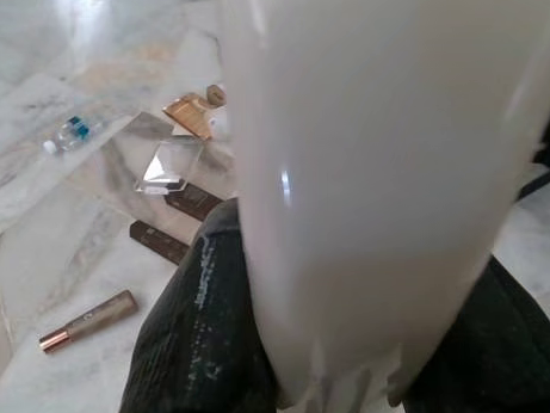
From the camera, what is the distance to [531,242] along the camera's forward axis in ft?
3.12

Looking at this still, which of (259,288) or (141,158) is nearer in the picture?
(259,288)

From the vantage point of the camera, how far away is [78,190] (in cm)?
97.3

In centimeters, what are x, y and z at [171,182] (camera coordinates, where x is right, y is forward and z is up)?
(-21.1, 98.5, 4.8)

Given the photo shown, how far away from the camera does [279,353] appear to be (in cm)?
6.1

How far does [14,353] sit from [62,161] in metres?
0.41

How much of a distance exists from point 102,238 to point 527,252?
0.82m

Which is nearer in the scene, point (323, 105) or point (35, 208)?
point (323, 105)

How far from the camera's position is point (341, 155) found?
63 mm

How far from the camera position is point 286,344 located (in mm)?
60

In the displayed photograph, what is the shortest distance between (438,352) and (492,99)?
33 millimetres

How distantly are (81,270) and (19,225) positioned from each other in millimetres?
171

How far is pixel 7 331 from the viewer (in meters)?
0.80

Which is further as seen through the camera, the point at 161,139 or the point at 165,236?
the point at 161,139

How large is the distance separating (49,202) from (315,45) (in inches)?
39.46

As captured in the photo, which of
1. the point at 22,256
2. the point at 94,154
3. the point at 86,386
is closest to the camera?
the point at 86,386

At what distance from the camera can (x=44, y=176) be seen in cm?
99.3

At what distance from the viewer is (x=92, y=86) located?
1.16 meters

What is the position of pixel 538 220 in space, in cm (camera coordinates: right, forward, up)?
(53.4, 98.5, -2.9)

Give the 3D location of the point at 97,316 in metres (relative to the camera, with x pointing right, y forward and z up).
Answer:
(-0.296, 0.794, -0.185)

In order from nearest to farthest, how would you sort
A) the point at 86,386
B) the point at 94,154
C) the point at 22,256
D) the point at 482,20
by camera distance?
the point at 482,20
the point at 86,386
the point at 22,256
the point at 94,154

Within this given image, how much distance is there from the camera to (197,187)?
94.3cm

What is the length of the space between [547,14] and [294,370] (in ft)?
0.17
